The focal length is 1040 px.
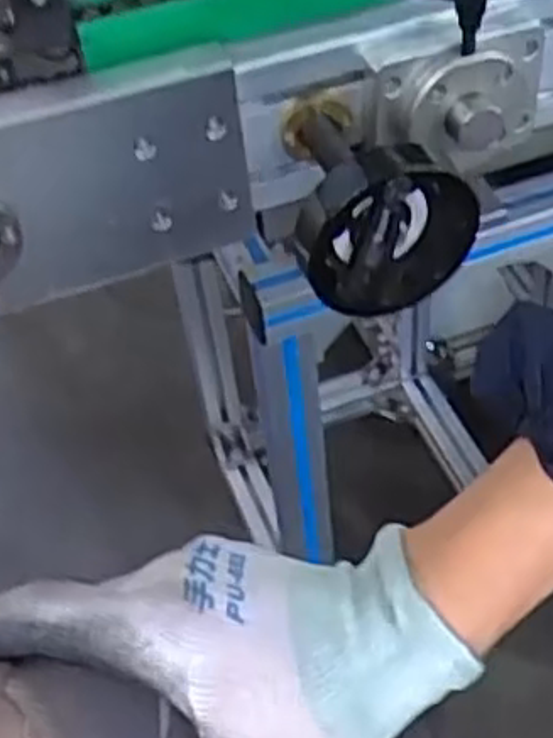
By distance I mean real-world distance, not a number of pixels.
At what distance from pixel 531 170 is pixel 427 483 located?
781 mm

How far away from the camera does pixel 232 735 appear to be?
0.319 metres

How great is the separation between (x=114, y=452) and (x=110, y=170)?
0.982 m

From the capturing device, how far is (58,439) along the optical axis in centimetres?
152.7

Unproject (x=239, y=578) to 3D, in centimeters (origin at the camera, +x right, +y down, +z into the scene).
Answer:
(-1.2, 6.9, 34.8)

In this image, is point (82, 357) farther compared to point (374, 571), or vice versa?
point (82, 357)

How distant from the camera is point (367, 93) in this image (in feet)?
1.944

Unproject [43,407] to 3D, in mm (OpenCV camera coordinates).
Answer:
(-335, 55, 1543)

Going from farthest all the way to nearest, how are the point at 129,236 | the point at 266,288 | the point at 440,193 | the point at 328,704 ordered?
the point at 266,288, the point at 129,236, the point at 440,193, the point at 328,704

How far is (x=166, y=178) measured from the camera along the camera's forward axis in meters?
0.577

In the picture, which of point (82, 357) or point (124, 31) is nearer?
point (124, 31)

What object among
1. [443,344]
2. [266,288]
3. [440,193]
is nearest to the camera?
[440,193]

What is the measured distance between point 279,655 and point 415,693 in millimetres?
46

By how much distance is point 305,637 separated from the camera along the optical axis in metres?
0.331

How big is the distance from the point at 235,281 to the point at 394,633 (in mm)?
450

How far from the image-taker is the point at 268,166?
0.602 meters

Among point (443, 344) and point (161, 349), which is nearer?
point (443, 344)

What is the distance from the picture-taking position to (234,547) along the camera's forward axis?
36.5 centimetres

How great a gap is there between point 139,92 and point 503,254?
34.5 cm

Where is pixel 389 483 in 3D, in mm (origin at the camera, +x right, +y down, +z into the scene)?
(161, 161, 1466)

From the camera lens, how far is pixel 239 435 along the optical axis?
4.160ft

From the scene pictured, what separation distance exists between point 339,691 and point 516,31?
40.7cm

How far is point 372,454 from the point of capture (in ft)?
4.834
